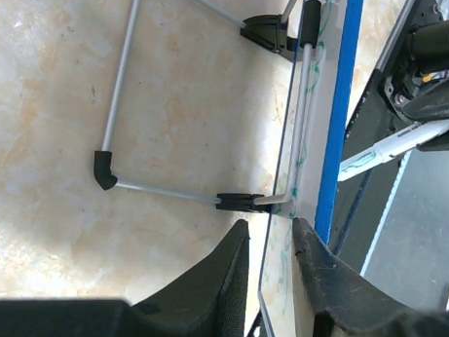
Along the gripper's forward direction, how far do the fingertips have left to the white marker at (423, 131)?
a. 5.5 centimetres
b. 3.7 centimetres
c. 8.4 centimetres
d. 2.4 centimetres
Answer: a
Checking alignment with the white marker at (423, 131): does the arm go left or right?
a. right
b. left
Answer: a
